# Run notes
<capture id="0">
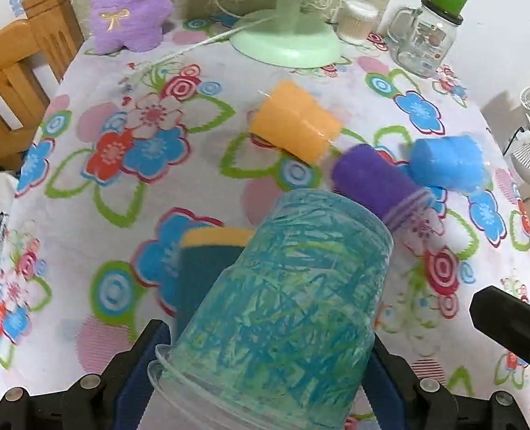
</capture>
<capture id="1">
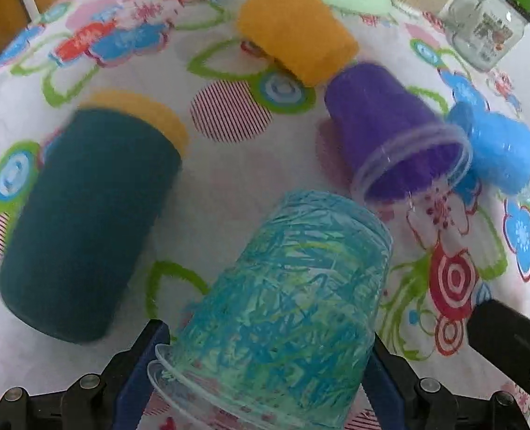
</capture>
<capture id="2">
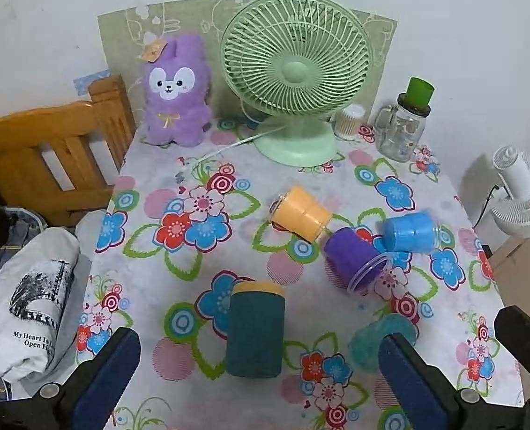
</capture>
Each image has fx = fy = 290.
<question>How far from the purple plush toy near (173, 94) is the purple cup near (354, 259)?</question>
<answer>around 421 mm</answer>
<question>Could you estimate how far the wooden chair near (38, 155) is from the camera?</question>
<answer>around 591 mm</answer>
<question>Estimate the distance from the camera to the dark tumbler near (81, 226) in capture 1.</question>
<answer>around 93 mm</answer>
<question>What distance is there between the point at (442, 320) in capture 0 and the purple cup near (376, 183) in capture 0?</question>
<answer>around 156 mm</answer>
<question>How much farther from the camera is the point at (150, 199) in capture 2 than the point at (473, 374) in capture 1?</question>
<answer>332 mm</answer>
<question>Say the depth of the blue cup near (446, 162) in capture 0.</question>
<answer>around 257 mm</answer>
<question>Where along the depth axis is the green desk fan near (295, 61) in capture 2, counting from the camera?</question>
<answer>around 341 mm</answer>
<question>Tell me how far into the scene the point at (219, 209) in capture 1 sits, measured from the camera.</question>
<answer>around 158 mm</answer>
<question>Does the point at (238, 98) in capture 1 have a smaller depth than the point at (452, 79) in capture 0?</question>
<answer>yes</answer>
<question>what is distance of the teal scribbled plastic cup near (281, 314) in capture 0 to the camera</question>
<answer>around 72 mm</answer>
